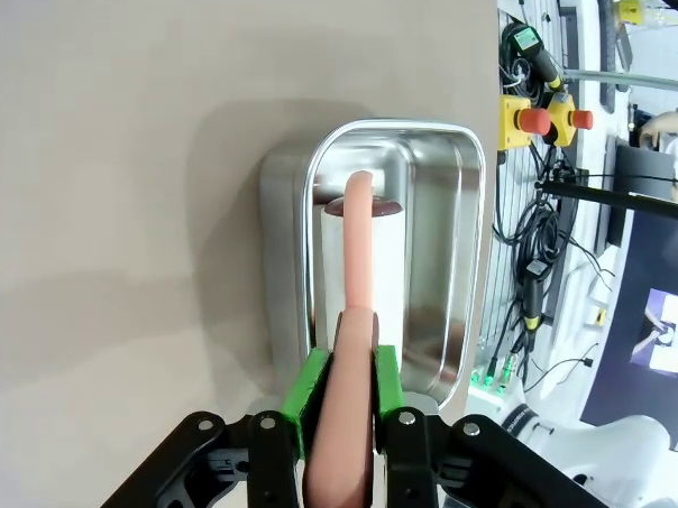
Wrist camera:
Estimate how far from the lens the surface at (243, 213) is.
A. 41 centimetres
B. 20 centimetres
C. 10 centimetres

B.

Would you say the surface at (670, 386) or the surface at (125, 148) is farther from the camera?
A. the surface at (670, 386)
B. the surface at (125, 148)

A.

Which one is closer to the lens, the surface at (127, 225) or the surface at (531, 431), in this image?
A. the surface at (127, 225)
B. the surface at (531, 431)

A.

hey which is further back, the surface at (393, 402) or the surface at (39, 482)
A. the surface at (393, 402)
B. the surface at (39, 482)

B.

how far is the surface at (670, 386) from the surface at (393, 402) in real life
A. 105 centimetres
B. 228 centimetres

A.

how far apart the surface at (39, 482) and the surface at (243, 213)
A. 12 centimetres
B. 18 centimetres

B.

Find the real distance, not the image one, between the surface at (125, 148) and the surface at (127, 225).
A. 9 centimetres
B. 16 centimetres
C. 3 centimetres
D. 6 centimetres

C.

